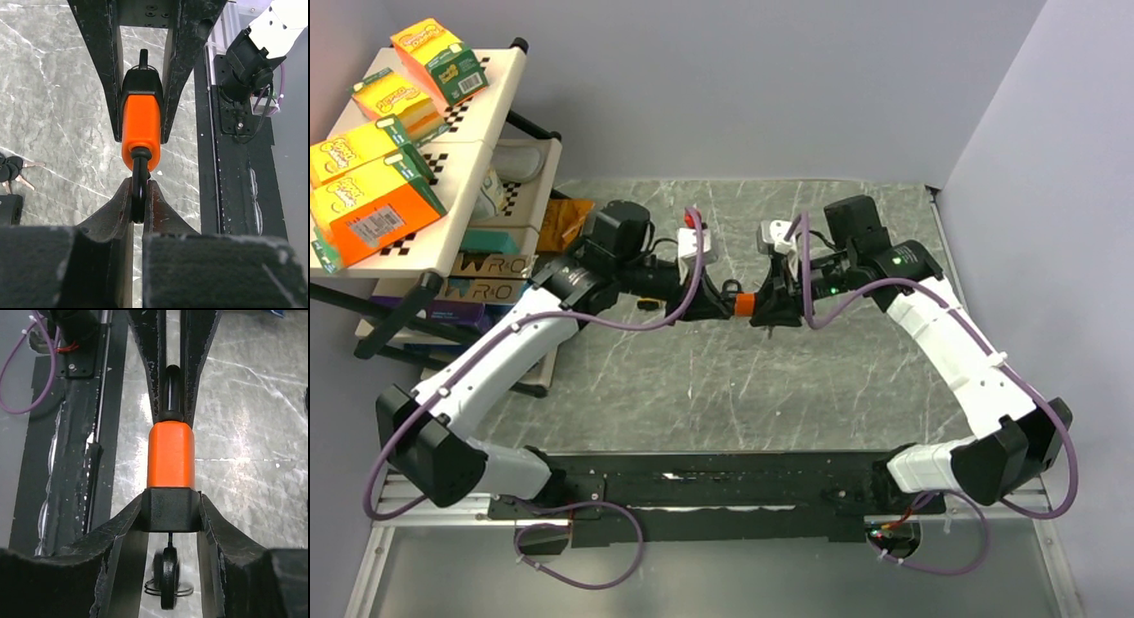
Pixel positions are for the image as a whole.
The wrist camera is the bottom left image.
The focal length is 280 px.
### Camera distance of the shackle at (173, 386)? A rough figure will do.
0.12 m

### What distance separates the orange plastic-cased padlock at (171, 457) from the camera? A rough figure will do.
0.11 m

### Could you tell me how far apart the surface at (143, 540) and the shackle at (173, 386) really are? A rough figure will do.
0.07 m

### Please report the distance between the lens and the small black-headed key at (166, 571). A rough figure will do.
0.10 m

### Check: the surface at (146, 540) nearer than 0.3 m to camera? Return a boolean.
true

### I'd like to know which is nearer the camera: the surface at (35, 439) or the surface at (304, 474).
the surface at (304, 474)

### Find the distance between the surface at (225, 414) and the camera. A rough figure will do.
0.45 m

